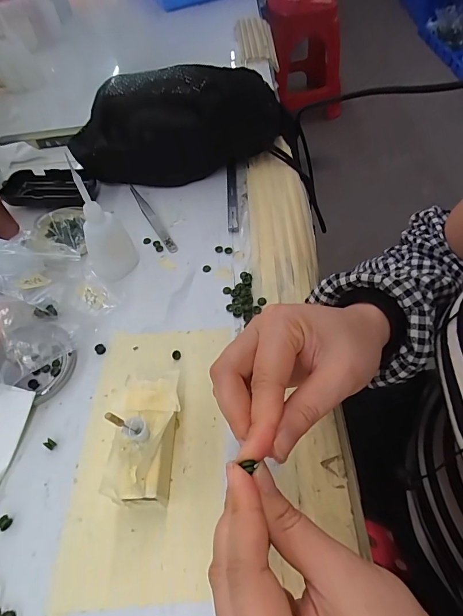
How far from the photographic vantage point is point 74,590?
0.764 feet

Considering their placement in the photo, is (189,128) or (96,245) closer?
(96,245)

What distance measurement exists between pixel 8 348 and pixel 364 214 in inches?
67.14

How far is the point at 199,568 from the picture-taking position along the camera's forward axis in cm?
23.4

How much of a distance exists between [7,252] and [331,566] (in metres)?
0.364

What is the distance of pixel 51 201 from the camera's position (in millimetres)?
436

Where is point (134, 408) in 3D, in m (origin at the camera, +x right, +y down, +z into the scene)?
(-0.069, 0.072, 0.264)

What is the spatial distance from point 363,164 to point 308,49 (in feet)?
2.730

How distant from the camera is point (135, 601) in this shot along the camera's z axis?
8.93 inches

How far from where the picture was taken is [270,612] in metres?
0.137

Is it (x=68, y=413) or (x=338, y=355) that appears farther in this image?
(x=68, y=413)

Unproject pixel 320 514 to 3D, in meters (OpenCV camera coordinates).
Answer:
(0.059, 0.137, 0.245)

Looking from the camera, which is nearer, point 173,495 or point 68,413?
point 173,495

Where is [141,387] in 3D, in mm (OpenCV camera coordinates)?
(-66, 59, 272)

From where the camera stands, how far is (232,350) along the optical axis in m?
0.211

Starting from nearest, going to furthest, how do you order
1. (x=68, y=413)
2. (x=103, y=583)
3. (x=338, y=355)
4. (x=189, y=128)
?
(x=338, y=355) < (x=103, y=583) < (x=68, y=413) < (x=189, y=128)

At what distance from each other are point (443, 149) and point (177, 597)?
1.983 m

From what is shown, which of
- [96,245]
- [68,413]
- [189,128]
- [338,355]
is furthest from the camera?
[189,128]

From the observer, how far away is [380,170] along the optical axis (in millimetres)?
1682

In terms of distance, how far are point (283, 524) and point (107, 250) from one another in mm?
285

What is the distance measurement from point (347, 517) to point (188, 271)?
0.830 feet

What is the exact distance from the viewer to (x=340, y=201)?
1694 mm

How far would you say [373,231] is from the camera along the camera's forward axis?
175.7 centimetres
